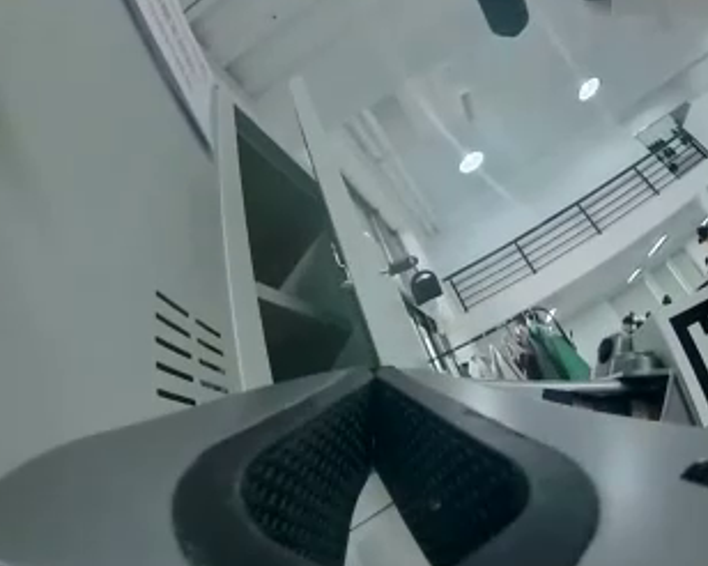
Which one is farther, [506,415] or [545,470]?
[506,415]

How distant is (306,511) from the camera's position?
86mm

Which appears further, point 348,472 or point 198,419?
point 348,472

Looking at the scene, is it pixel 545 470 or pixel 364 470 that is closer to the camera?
pixel 545 470

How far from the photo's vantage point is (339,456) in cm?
10.0

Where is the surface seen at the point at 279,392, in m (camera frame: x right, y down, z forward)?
(-0.021, 0.031, 0.099)

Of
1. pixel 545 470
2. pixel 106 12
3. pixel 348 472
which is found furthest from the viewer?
pixel 106 12

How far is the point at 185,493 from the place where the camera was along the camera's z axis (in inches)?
2.24

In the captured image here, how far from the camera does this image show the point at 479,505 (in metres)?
0.07

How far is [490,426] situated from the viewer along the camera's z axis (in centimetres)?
7.6

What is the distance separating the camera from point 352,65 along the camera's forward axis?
4.693ft

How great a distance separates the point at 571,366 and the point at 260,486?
2044 millimetres

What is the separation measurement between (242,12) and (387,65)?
0.68 m

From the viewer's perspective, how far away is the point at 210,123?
0.28 meters

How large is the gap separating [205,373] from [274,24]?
153.6cm

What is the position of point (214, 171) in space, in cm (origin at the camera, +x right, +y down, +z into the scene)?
(-11.8, -8.9, 27.1)

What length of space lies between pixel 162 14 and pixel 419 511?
1.041 ft

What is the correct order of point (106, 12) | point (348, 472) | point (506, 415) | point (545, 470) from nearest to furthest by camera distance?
point (545, 470) < point (506, 415) < point (348, 472) < point (106, 12)

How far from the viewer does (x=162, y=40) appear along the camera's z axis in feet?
0.62

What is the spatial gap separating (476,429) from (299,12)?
5.258 ft

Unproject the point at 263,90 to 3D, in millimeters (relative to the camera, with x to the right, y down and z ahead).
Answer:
(-426, -854, 1392)

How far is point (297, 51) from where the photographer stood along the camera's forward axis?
1.33m

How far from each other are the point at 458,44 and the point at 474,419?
6.160 ft
